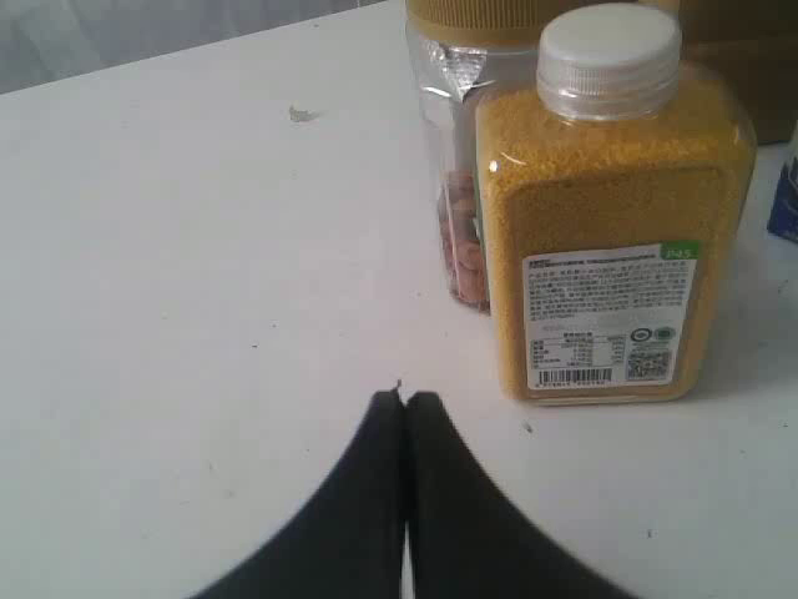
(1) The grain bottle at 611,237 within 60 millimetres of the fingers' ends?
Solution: No
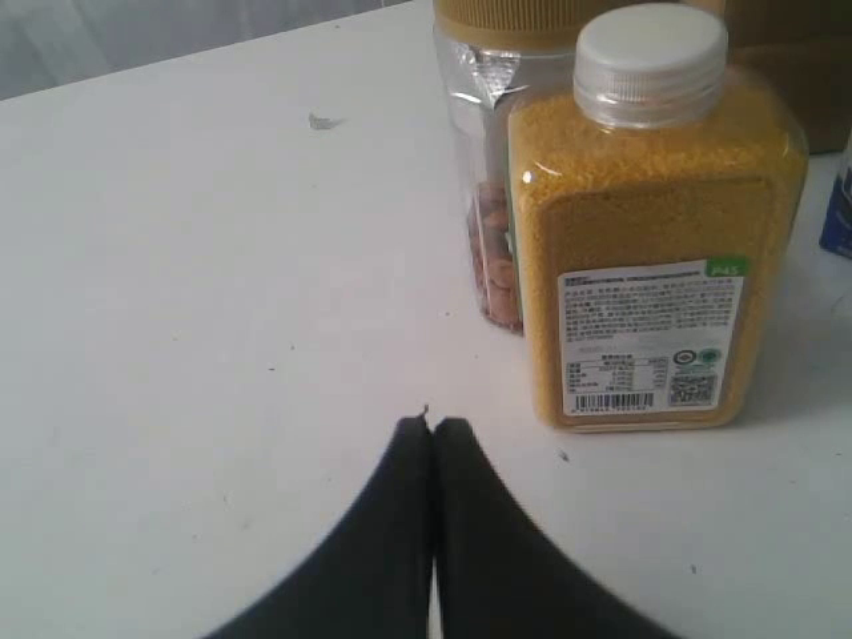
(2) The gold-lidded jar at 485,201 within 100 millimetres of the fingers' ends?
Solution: No
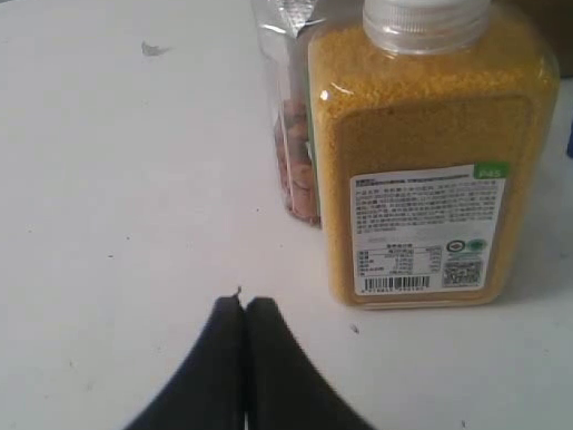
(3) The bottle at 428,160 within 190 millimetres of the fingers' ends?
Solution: Yes
